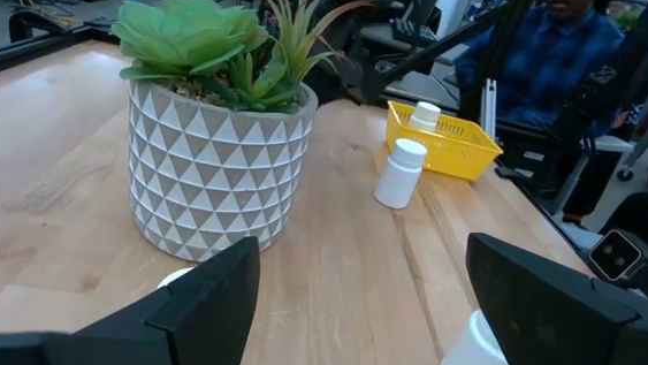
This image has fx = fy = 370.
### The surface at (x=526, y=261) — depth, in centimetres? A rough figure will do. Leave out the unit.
8

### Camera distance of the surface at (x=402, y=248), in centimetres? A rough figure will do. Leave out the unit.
35

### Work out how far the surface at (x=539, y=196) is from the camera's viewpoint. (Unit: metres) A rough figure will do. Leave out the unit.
0.54

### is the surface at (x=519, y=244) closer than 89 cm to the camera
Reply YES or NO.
YES

